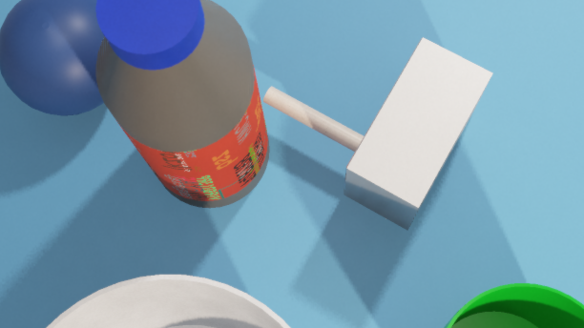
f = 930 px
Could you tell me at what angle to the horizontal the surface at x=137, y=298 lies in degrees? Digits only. 80
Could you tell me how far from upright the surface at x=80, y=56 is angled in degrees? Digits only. 53
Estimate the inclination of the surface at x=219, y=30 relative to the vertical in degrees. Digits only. 23
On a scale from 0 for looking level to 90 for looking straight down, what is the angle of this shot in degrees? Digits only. 75
